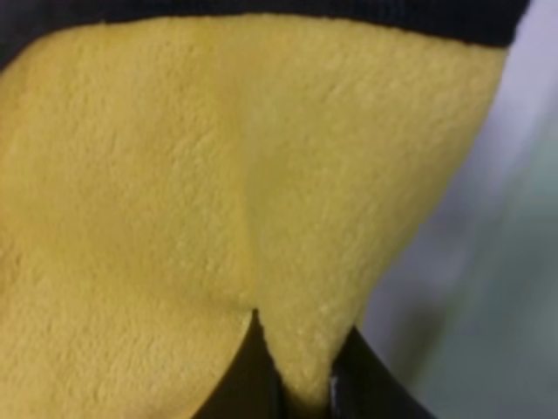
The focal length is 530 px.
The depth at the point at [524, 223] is 19.5 cm.
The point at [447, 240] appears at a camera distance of 19.4 cm.
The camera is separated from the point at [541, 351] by 20.9 cm.
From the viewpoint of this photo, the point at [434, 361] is 20.6 cm away.
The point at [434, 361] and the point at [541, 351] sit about 4.3 cm from each other.
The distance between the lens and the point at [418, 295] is 19.8 cm.
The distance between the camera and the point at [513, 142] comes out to 18.8 cm.
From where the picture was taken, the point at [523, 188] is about 19.2 cm away.
